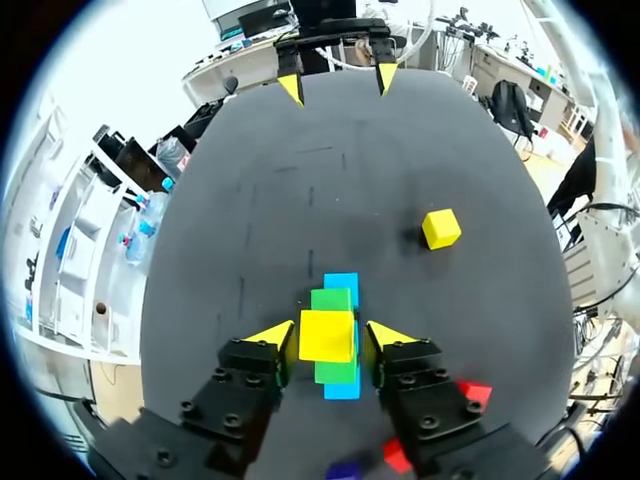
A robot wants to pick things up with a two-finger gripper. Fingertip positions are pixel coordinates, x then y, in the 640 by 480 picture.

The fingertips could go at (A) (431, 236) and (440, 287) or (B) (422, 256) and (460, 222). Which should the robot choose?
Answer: B

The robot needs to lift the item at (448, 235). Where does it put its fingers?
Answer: [[430, 211], [442, 258]]

